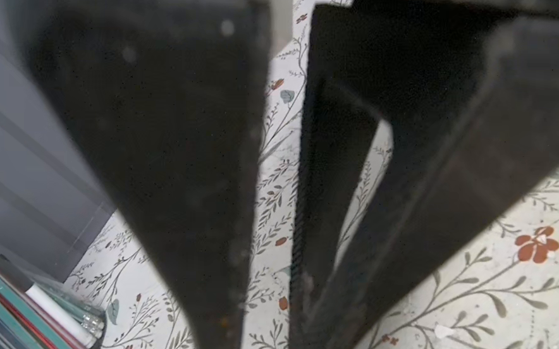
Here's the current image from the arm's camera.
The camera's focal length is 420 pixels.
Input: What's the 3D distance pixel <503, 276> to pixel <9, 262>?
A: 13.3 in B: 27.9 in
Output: A
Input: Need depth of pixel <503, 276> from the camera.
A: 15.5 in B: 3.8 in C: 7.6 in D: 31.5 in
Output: C
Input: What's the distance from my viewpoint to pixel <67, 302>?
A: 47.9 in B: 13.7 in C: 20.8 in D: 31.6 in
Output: B
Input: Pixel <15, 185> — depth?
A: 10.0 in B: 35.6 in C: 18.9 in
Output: C
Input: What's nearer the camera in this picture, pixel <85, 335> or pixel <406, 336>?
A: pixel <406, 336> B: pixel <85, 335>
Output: A
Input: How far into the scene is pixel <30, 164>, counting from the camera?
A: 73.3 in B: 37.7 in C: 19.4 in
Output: C
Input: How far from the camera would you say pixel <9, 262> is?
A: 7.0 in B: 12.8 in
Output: B
